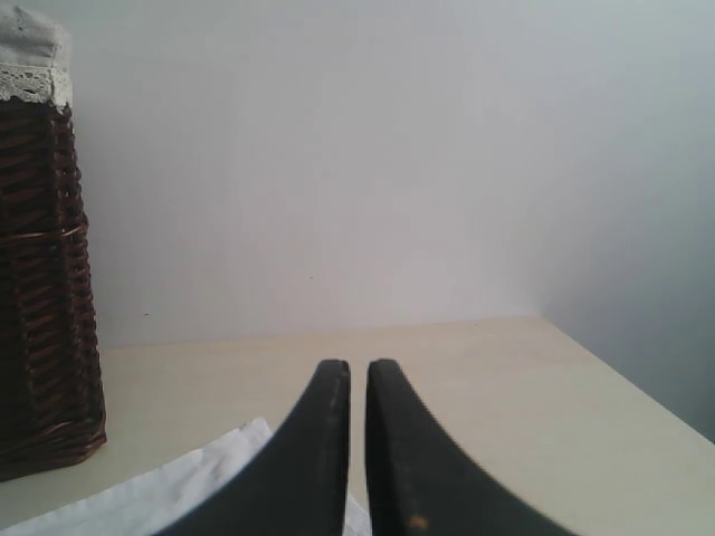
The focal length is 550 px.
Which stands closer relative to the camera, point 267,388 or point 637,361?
point 267,388

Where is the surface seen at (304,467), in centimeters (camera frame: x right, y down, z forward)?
(-0.7, 3.0, 7.5)

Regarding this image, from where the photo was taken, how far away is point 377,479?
3.90 inches

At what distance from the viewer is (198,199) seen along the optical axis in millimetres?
655

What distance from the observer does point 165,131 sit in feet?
2.05

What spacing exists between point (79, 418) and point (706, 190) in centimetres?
82.5

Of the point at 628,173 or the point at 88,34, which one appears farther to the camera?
the point at 628,173

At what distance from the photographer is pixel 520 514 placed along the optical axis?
65 millimetres

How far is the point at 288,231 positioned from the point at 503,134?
297 millimetres

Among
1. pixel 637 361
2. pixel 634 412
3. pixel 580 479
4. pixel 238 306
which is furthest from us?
pixel 637 361

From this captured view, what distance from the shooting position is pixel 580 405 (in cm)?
57.9

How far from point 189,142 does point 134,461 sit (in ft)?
1.12

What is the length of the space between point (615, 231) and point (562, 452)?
1.262 ft

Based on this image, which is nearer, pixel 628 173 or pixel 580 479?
pixel 580 479

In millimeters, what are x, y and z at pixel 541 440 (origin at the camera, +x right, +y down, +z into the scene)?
(174, 182, 522)

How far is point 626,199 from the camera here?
30.02 inches

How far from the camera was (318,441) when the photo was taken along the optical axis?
82mm

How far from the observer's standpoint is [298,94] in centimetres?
63.8

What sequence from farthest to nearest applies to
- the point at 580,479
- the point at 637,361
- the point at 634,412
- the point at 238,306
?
the point at 637,361
the point at 238,306
the point at 634,412
the point at 580,479

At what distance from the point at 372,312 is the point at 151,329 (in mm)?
285

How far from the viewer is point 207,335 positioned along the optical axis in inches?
28.08

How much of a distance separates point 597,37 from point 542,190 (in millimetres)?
195

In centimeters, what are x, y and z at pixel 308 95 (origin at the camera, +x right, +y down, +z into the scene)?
(-5.4, -17.6, 64.1)
